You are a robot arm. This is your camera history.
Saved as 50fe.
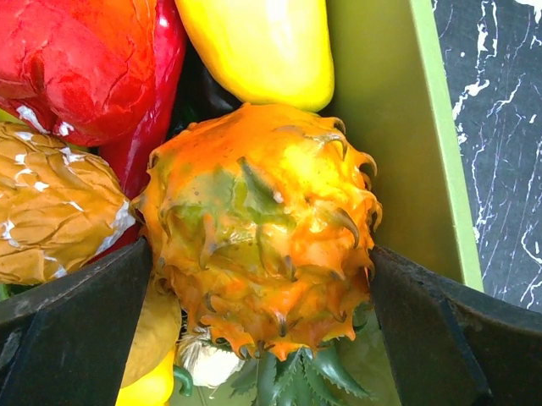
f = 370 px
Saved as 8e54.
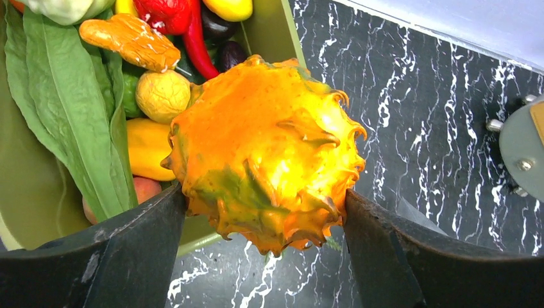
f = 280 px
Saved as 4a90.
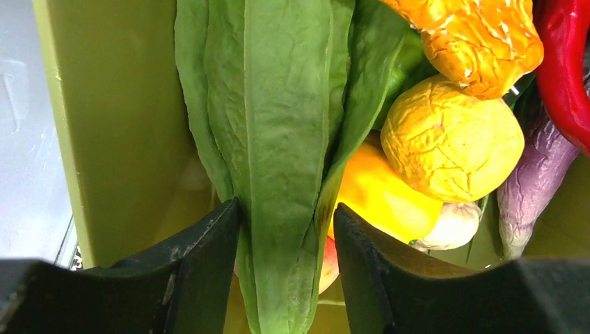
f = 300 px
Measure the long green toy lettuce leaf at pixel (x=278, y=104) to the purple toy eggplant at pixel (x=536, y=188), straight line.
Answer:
around 18.6 centimetres
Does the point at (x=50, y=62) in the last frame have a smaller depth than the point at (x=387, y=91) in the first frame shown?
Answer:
yes
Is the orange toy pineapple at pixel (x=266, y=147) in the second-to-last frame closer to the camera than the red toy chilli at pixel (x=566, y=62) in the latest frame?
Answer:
yes
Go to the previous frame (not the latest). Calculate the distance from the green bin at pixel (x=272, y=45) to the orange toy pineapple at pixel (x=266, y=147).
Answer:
around 23.4 centimetres
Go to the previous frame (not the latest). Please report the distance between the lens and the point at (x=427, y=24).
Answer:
around 53.0 centimetres
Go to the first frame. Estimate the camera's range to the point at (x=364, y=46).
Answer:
around 14.4 centimetres
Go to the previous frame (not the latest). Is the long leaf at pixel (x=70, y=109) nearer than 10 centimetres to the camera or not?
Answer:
no
